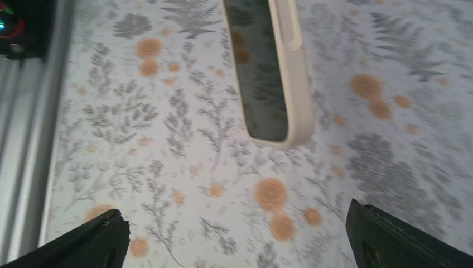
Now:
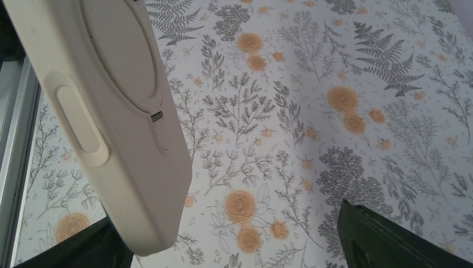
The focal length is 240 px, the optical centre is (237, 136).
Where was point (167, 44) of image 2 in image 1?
[187, 38]
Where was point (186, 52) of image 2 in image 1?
[206, 45]
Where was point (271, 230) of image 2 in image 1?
[304, 217]
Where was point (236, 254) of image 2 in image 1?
[270, 243]
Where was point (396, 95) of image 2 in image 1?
[420, 81]
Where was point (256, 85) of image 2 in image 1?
hidden
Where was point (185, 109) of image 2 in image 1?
[209, 99]
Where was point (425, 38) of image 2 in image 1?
[444, 26]
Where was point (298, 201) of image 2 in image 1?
[329, 187]
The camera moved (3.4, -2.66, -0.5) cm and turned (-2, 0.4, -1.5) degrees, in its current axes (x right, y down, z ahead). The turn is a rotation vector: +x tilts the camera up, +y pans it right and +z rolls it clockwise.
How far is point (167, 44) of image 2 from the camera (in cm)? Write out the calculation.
In image 1: (187, 38)
Lens distortion: small
Without the rotation = (187, 38) rotated by (2, -0.4, 1.5) degrees = (187, 27)
Shift in x = 187 - 167 = 20 px
Pixels from centre = 187 - 237 = -50 px
Depth = (focal length * move right - pixels from centre * move ahead) / shift = (240 * 3.4 - (-50) * (-0.5)) / 20 = (816 - 25) / 20 = 791 / 20 = 39.5 cm
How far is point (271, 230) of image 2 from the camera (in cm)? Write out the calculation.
In image 1: (304, 217)
Lens distortion: small
Without the rotation = (304, 217) rotated by (2, -0.4, 1.5) degrees = (299, 209)
Shift in x = 299 - 271 = 28 px
Pixels from centre = 299 - 237 = 62 px
Depth = (focal length * move right - pixels from centre * move ahead) / shift = (240 * 3.4 - 62 * (-0.5)) / 28 = (816 - (-31)) / 28 = 847 / 28 = 30.2 cm
